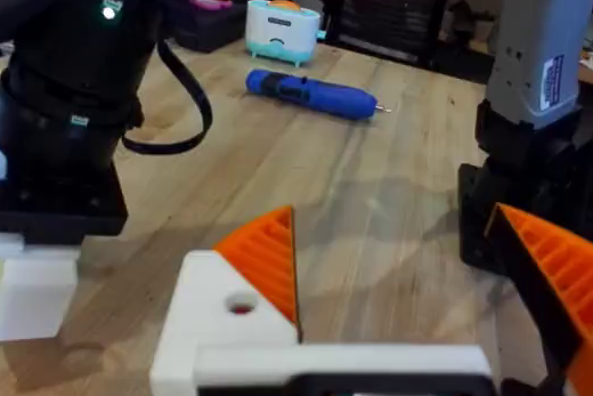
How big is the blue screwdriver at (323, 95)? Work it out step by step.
Real size ≈ 23.1 cm
Opposite edges: (248, 76), (384, 111)
Size in the image = √((384 − 248)² + (111 − 76)²) = 140 px
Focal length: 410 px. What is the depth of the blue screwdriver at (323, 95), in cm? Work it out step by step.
Depth = focal length × real size / size in the image = 410 × 23.1 / 140 = 67.7 cm
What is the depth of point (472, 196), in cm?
47.9
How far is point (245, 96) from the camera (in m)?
0.654
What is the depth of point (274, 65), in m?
0.778
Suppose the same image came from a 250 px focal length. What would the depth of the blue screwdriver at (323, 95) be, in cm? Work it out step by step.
Depth = focal length × real size / size in the image = 250 × 23.1 / 140 = 41.2 cm
